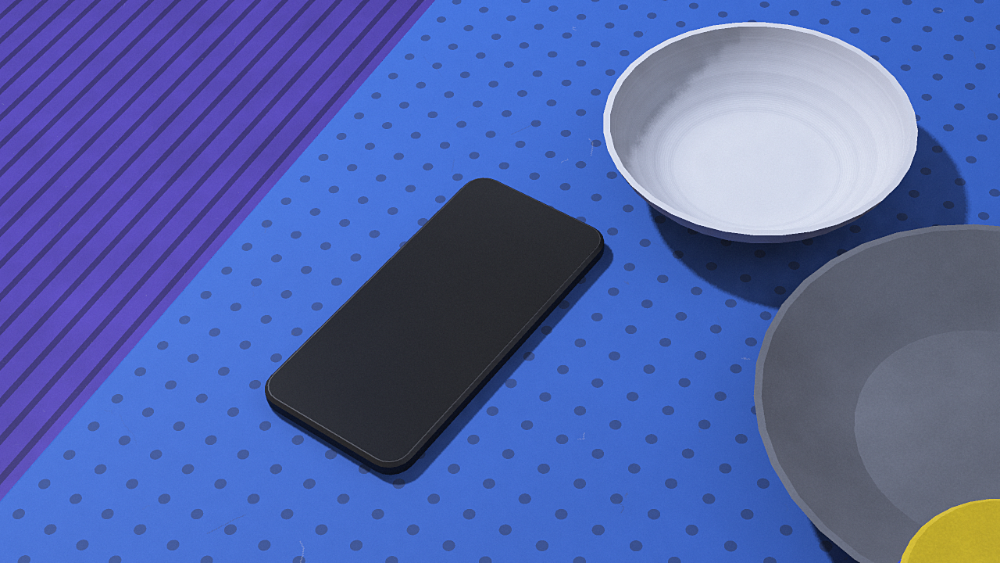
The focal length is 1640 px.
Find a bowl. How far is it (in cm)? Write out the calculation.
Location: (759, 131)
Endpoints: (603, 132), (917, 132)
Span in the image = 917 - 603 = 314 px
Real span: about 13.7 cm
Depth = focal length * real span / span in the image = 1640 * 13.7 / 314 = 71.6 cm
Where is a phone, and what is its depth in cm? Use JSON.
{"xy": [433, 324], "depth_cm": 69.0}
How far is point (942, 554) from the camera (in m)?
0.485
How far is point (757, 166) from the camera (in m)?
0.748
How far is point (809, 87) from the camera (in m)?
0.769
